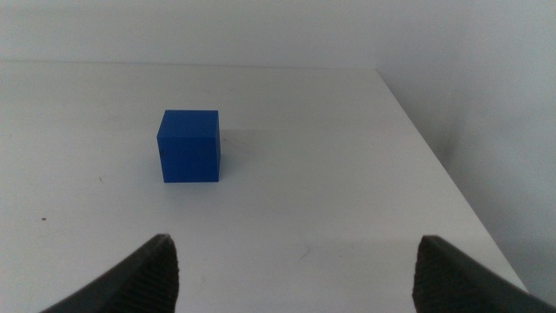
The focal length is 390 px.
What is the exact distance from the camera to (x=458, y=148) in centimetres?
67.3

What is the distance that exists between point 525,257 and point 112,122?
1.783 ft

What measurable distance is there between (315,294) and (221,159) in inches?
7.45

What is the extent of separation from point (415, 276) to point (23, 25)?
0.667m

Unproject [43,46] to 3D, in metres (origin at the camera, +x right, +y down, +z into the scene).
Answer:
(-0.358, -0.167, 0.604)

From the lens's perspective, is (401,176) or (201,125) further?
(401,176)

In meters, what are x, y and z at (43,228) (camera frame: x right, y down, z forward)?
(-0.192, 0.059, 0.323)

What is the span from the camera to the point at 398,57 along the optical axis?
653 mm

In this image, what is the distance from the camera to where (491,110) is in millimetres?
579

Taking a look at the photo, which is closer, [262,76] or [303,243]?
[303,243]

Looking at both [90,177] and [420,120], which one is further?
[420,120]

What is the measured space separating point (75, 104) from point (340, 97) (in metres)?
0.354

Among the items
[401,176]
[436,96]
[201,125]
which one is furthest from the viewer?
[436,96]

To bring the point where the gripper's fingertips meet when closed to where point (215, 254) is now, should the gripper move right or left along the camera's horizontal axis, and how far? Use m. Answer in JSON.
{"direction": "left", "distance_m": 0.056}

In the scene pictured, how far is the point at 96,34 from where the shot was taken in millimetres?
598

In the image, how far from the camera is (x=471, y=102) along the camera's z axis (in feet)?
2.070

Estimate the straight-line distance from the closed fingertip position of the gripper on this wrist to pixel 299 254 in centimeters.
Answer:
20.2

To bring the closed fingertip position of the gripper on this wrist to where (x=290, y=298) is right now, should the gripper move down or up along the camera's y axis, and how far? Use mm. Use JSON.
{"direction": "down", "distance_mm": 70}

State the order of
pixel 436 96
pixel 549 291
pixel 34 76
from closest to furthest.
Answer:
1. pixel 549 291
2. pixel 34 76
3. pixel 436 96

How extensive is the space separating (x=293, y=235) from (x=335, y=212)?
0.051m

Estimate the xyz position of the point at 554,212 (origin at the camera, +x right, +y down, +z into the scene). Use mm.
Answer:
(321, 66, 458)

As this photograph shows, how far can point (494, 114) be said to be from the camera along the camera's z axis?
57.0cm

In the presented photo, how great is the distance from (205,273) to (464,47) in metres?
0.569

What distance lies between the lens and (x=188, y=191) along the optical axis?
0.373 metres

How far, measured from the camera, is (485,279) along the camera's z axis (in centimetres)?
8.8

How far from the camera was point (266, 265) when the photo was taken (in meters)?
0.303

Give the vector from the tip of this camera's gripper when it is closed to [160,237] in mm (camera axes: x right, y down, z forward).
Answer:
(-40, -8, -7)
